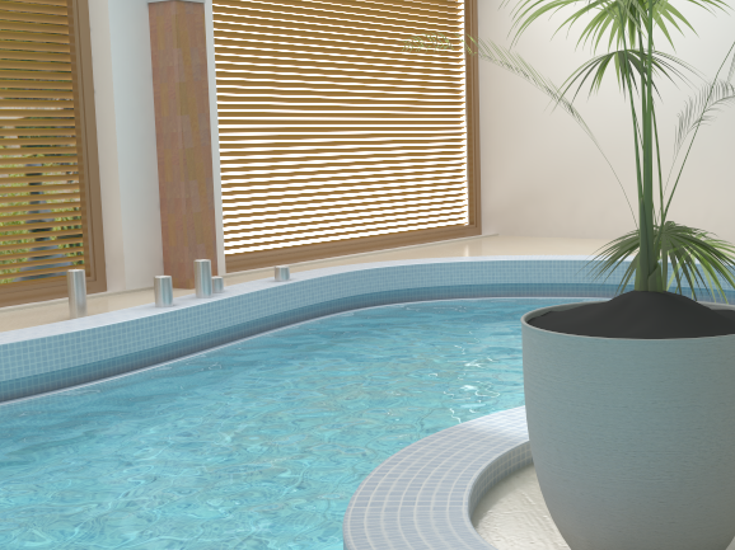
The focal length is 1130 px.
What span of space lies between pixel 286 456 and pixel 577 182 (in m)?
7.89

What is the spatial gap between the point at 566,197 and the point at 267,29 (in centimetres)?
385

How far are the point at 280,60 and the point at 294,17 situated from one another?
478 mm

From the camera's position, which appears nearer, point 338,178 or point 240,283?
point 240,283

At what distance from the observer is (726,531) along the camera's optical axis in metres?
2.78

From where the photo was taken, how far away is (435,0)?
41.2ft

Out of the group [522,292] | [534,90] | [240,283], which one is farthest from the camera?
[534,90]

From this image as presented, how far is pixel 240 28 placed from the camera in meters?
10.3

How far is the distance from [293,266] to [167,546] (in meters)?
6.36

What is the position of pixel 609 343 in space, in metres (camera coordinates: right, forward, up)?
(0.58, 2.64, -0.16)

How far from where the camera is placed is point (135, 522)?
4.23m

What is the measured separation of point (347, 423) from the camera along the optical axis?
5564mm

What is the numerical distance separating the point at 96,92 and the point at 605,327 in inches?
262

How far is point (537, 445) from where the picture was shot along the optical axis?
2889 mm

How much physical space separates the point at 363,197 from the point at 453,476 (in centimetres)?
839

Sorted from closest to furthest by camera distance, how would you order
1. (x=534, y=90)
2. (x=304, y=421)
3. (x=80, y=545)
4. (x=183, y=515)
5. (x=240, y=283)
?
1. (x=80, y=545)
2. (x=183, y=515)
3. (x=304, y=421)
4. (x=240, y=283)
5. (x=534, y=90)

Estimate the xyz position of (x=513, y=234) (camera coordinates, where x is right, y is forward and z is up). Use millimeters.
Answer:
(1665, 12814, 465)

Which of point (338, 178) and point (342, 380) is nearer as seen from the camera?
point (342, 380)

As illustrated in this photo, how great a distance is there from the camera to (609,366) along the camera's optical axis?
2650 mm

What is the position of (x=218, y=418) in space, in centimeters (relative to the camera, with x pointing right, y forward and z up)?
(-75, 577, -73)

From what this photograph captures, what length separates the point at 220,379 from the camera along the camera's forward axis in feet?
22.1

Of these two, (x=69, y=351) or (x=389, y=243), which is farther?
(x=389, y=243)

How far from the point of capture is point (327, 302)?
909 centimetres
